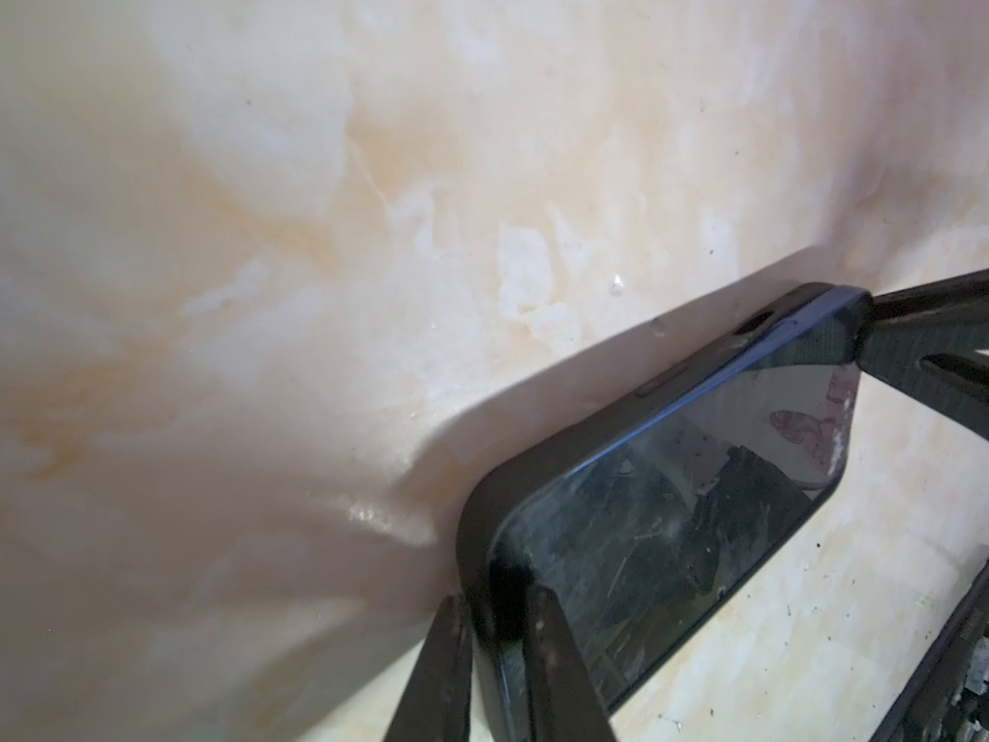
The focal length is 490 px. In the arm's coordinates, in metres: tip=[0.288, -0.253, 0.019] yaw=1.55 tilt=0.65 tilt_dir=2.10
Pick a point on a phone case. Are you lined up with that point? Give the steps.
Phone case: pixel (473, 535)
Going straight down, the gripper lands at: (490, 629)
Error right in the picture ≈ -0.001 m
Error up in the picture ≈ 0.017 m
Picture right, in the arm's axes = (cos(yaw), sin(yaw)) = (cos(1.55), sin(1.55)) = (0.021, 1.000)
Picture up, in the arm's axes = (-sin(yaw), cos(yaw)) = (-1.000, 0.021)
Move = error right · picture right + error up · picture up = -0.001 · (0.021, 1.000) + 0.017 · (-1.000, 0.021) = (-0.017, -0.001) m
Target = tip + move = (0.288, -0.253) + (-0.017, -0.001) = (0.271, -0.254) m
Length of the move = √((-0.017)² + (-0.001)²) = 0.017 m
Lined up (within 0.02 m)? 0.017 < 0.02, so yes
